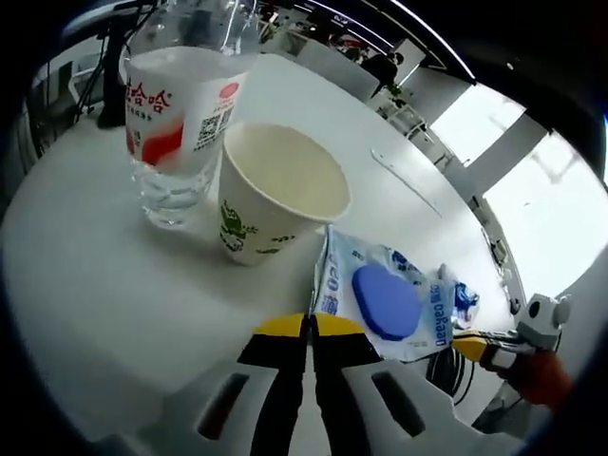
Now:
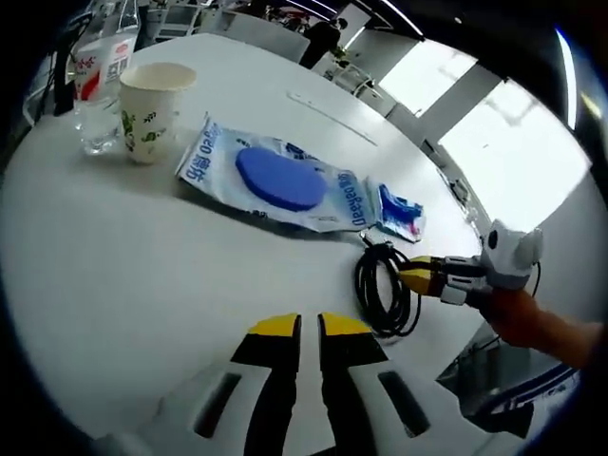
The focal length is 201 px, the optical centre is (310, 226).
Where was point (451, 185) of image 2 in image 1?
[492, 246]
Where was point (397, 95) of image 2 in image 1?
[448, 141]
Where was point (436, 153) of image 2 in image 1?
[480, 208]
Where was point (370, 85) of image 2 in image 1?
[423, 128]
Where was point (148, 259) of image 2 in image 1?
hidden
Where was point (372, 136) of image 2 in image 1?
[439, 206]
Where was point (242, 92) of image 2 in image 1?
[336, 157]
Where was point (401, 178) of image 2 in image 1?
[462, 260]
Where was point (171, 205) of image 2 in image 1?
hidden
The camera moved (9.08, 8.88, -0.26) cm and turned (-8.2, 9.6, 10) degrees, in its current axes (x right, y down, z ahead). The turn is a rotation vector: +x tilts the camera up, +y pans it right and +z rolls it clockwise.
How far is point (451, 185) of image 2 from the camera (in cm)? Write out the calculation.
Same point in image 1: (492, 246)
Lens distortion: too large to triangulate
Estimated depth: about 132.0 cm
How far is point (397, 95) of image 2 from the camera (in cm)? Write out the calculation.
Same point in image 1: (448, 141)
Lens distortion: too large to triangulate
Estimated depth: about 303.3 cm
